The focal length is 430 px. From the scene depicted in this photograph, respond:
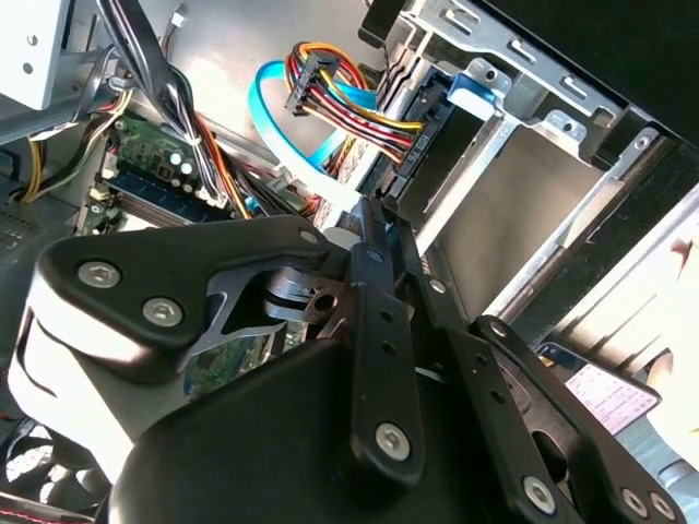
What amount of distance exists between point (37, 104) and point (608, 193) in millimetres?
210

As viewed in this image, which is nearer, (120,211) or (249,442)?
(249,442)

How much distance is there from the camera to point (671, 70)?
13.3 centimetres

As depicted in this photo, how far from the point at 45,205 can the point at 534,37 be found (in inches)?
13.67

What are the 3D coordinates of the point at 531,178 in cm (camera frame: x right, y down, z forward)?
(10.4, -4.6, 24.4)

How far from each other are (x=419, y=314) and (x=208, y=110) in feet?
0.86

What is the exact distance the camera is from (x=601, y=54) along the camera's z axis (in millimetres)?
132

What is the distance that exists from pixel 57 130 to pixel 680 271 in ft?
1.52

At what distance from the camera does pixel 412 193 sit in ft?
0.58

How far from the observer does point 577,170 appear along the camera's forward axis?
0.20m

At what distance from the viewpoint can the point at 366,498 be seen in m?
0.06

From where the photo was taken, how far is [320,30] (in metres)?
0.29

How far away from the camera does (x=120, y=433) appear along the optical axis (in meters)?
0.06

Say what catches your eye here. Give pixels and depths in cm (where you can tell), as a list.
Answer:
- disk (493,217): 27.0 cm
- light blue data cable (269,127)

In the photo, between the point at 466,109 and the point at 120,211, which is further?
the point at 120,211

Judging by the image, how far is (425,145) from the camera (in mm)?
160

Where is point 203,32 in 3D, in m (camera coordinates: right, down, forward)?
(-0.097, -0.152, 0.287)

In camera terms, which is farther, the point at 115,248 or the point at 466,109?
the point at 466,109
